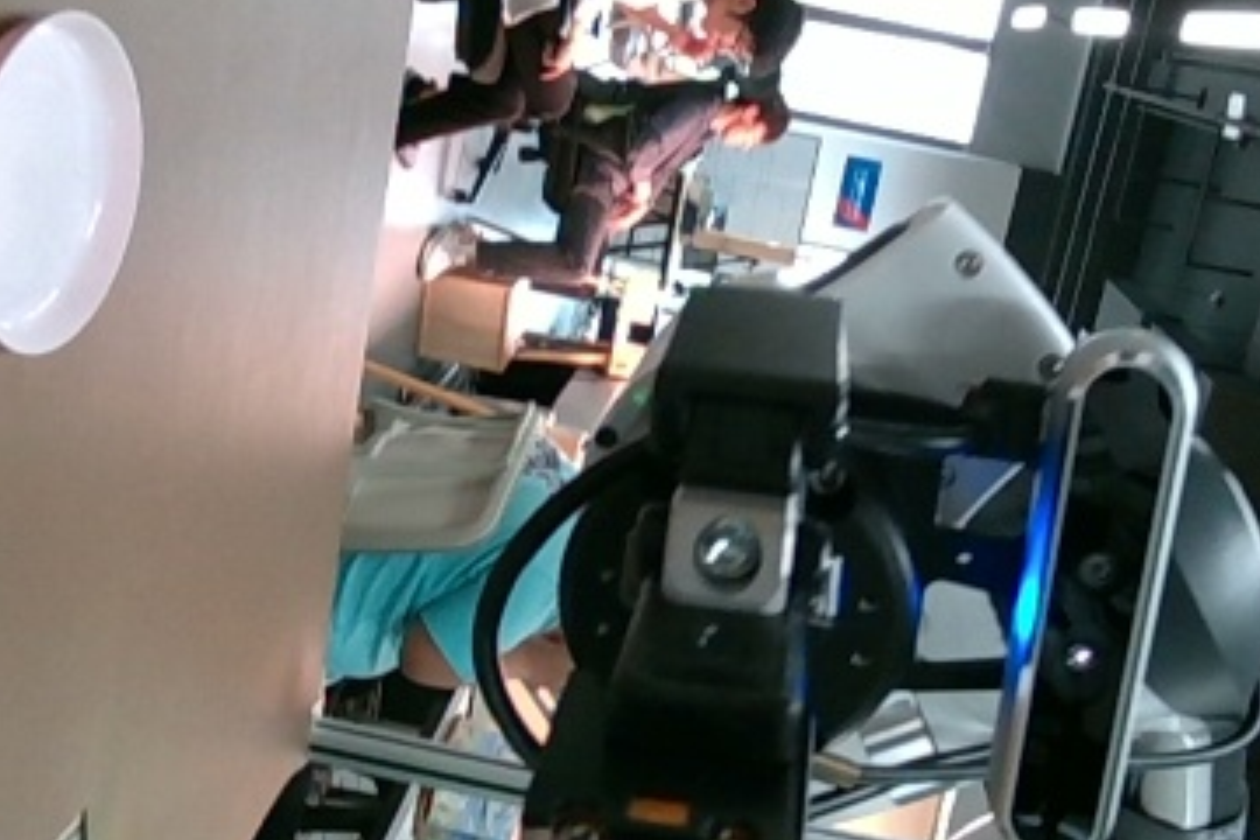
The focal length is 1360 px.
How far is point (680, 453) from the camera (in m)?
0.186
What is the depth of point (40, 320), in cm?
74.5
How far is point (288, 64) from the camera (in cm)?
108.7
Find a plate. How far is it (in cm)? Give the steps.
Pixel: (43, 141)
Edge pixels: (40, 19), (40, 351)
Apparent size = 351 - 19 = 332 px
Physical size ≈ 18.0 cm
Depth = focal length × physical size / apparent size = 1360 × 18.0 / 332 = 73.7 cm
